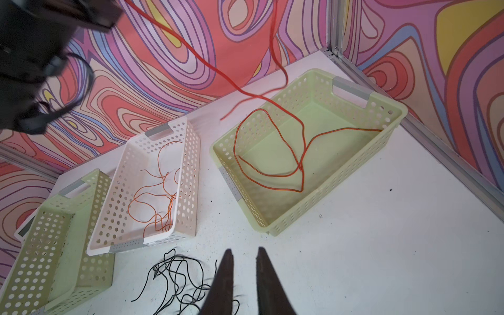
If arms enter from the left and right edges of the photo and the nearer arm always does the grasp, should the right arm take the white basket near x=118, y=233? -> no
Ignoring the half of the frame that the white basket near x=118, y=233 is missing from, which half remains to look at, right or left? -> left
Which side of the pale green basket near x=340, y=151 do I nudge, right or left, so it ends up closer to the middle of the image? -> right
